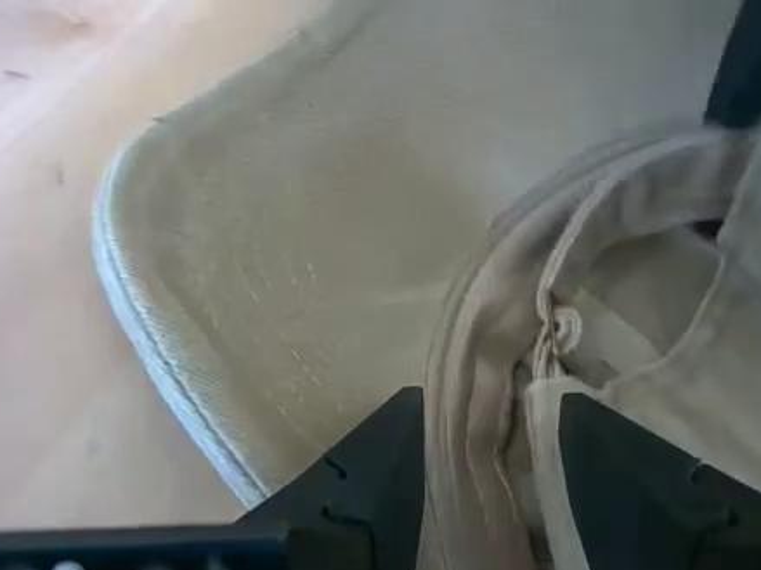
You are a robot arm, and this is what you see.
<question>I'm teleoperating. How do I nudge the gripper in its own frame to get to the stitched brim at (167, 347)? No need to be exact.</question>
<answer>Looks like 0.07 meters to the left, 0.01 meters up and 0.01 meters forward.</answer>
